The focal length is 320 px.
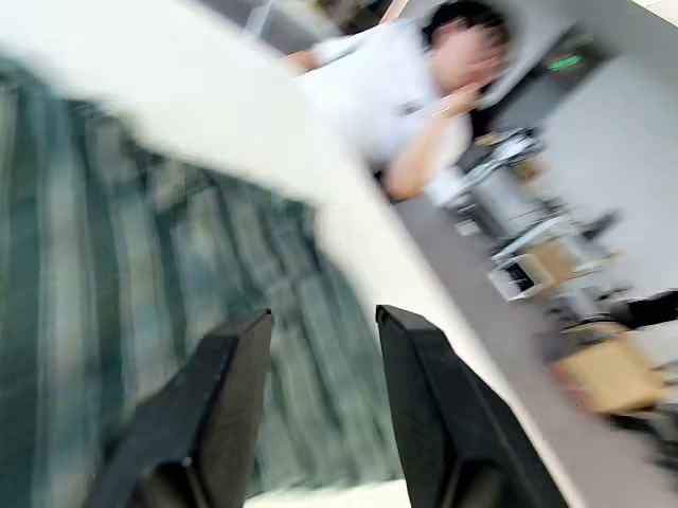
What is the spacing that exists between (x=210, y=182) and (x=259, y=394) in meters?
0.278

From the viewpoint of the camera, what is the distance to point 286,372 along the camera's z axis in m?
0.236

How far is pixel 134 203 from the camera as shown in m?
0.237

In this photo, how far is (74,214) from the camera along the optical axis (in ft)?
0.662

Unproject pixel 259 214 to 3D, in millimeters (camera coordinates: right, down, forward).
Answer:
(-79, -67, 333)

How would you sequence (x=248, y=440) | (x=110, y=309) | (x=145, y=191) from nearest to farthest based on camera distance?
(x=248, y=440) < (x=110, y=309) < (x=145, y=191)

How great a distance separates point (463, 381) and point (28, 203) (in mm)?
250

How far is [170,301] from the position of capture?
0.680 feet

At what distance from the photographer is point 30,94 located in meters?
0.237

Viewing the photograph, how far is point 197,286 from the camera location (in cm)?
22.9

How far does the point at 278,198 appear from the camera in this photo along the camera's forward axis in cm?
37.7

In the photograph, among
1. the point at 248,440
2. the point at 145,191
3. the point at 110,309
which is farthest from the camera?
the point at 145,191

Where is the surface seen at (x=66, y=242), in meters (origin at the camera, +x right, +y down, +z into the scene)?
(-0.157, -0.021, 0.188)

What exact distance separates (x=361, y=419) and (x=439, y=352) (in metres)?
0.207

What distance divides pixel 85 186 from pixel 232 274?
113mm

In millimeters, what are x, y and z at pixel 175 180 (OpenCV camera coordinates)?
(-139, -86, 281)

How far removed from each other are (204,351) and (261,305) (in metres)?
0.191

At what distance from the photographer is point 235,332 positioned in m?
0.076

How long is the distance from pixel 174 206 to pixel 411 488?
262 millimetres

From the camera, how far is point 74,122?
0.814ft

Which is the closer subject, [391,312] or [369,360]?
[391,312]

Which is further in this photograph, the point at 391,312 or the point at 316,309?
the point at 316,309
